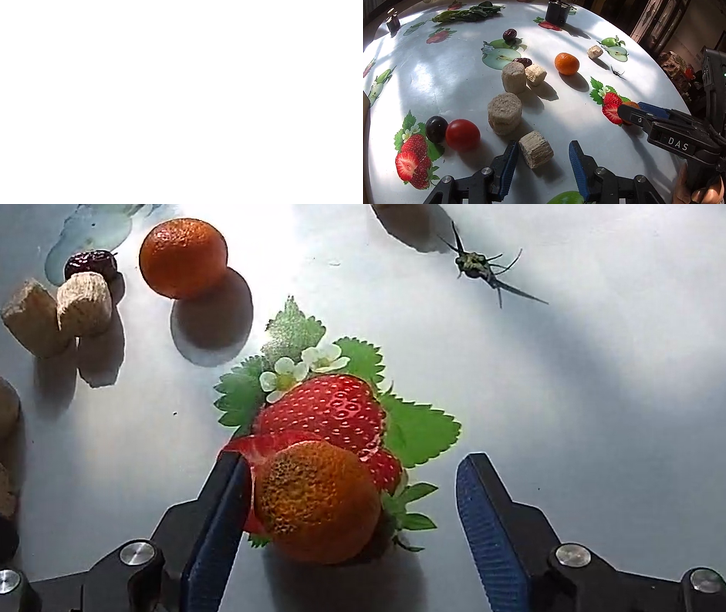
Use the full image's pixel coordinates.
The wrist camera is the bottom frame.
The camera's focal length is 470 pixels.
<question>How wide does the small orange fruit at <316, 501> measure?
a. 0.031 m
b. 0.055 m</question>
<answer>a. 0.031 m</answer>
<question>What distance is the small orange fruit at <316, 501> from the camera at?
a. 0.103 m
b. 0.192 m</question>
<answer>a. 0.103 m</answer>
